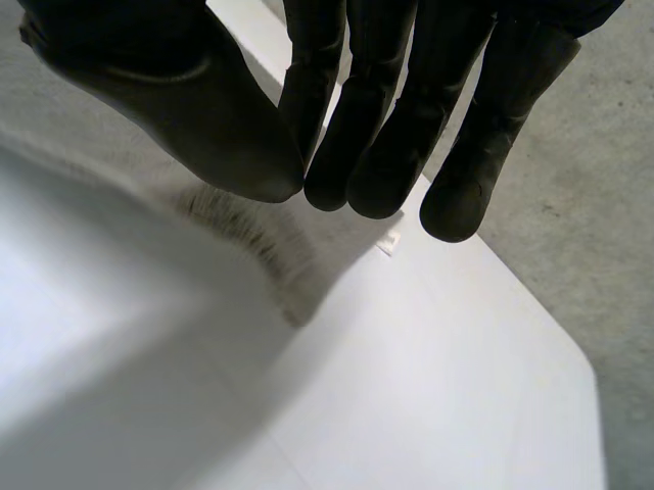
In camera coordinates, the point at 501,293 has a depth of 23.0 in.
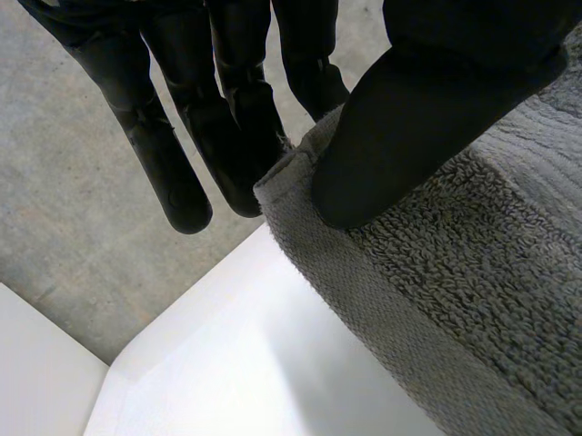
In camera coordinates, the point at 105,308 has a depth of 21.1 in.
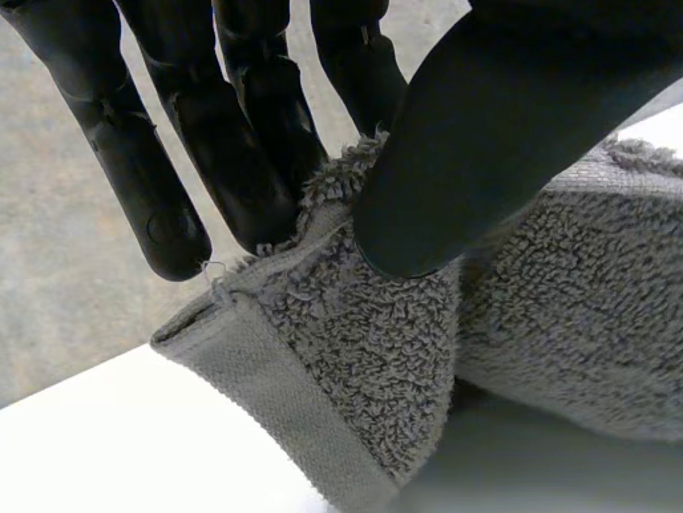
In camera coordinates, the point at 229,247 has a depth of 25.9 in.
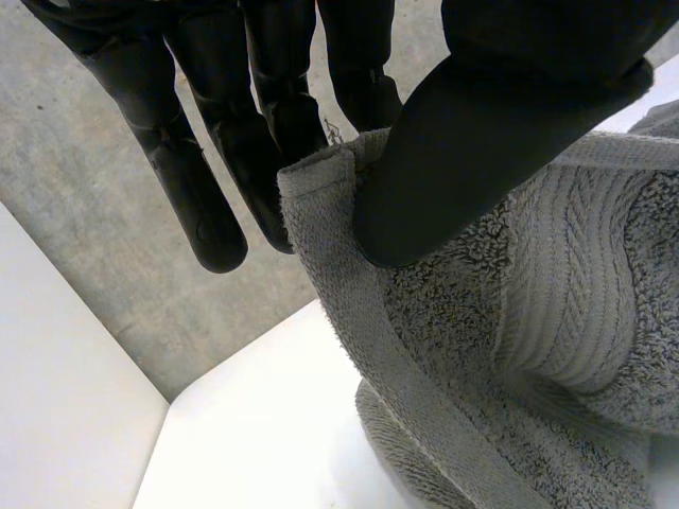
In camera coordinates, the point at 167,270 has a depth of 26.2 in.
